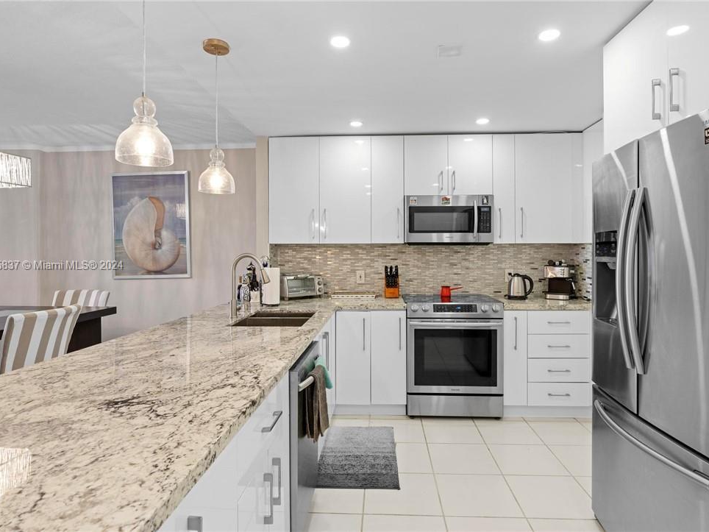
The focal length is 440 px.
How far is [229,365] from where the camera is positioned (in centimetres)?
149

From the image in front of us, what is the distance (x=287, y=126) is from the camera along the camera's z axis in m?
3.60

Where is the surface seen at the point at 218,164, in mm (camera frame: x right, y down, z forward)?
(-797, -597, 2577)

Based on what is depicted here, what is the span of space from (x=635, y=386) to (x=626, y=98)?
1236mm

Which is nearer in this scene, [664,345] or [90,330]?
[664,345]

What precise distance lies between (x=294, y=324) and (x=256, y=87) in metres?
1.54

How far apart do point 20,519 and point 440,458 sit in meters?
2.51

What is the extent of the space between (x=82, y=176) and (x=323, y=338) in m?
3.83

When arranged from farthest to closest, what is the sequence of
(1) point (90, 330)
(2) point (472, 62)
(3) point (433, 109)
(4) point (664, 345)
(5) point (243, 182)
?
(5) point (243, 182)
(1) point (90, 330)
(3) point (433, 109)
(2) point (472, 62)
(4) point (664, 345)

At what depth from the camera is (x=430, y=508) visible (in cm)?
220

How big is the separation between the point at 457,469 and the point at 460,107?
7.99ft

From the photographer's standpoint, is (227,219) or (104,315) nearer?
(104,315)

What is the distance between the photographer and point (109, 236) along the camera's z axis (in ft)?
16.2

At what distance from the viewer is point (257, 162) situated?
3943 mm

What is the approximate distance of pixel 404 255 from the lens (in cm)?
416

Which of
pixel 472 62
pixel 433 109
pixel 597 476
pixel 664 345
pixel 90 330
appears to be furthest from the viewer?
pixel 90 330

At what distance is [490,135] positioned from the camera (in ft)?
12.4

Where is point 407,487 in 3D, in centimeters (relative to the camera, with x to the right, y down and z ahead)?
(30, 122, 240)

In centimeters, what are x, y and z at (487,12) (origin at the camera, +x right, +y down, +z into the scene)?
(58, -111, 190)

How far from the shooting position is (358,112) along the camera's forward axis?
10.7 feet

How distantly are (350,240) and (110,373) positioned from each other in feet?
8.58

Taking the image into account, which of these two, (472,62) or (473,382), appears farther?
(473,382)

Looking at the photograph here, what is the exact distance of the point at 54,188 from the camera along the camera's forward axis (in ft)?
16.2
